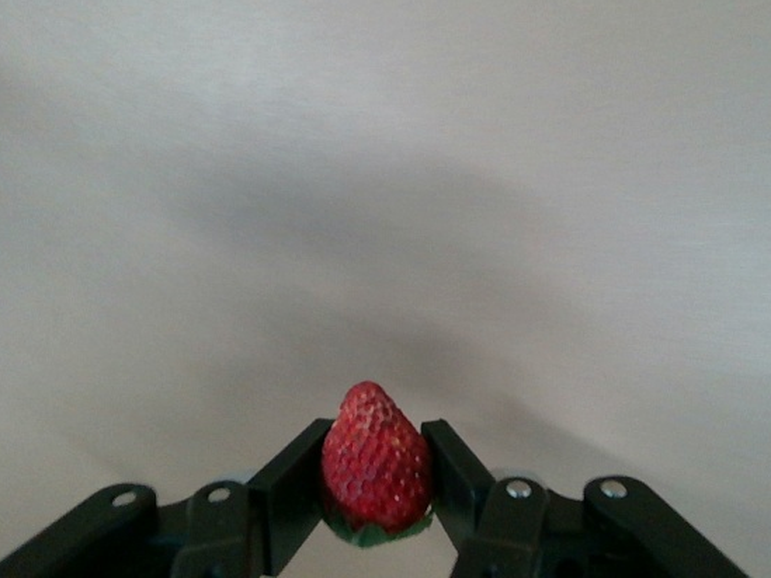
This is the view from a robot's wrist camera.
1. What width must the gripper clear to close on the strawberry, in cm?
2.7 cm
